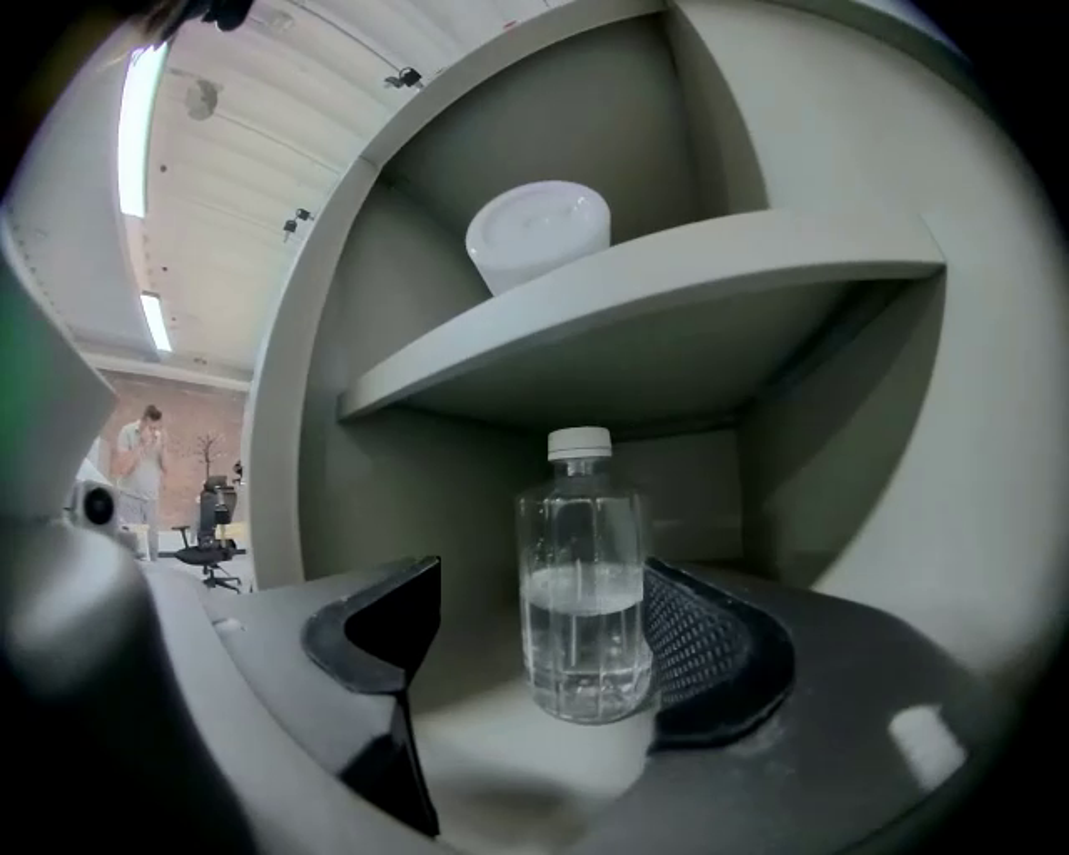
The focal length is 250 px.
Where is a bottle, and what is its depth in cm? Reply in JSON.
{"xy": [580, 526], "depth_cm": 12.5}
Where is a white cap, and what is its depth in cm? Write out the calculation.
Location: (570, 443)
Endpoints: (549, 444), (611, 440)
Size in the image = √((611 − 549)² + (444 − 440)²) = 62 px
True size ≈ 3.8 cm
Distance from the camera = focal length × true size ÷ size in the image = 250 × 3.8 ÷ 62 = 15.3 cm
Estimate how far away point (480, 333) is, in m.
0.083
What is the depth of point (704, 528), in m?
0.306
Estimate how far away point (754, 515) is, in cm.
23.9
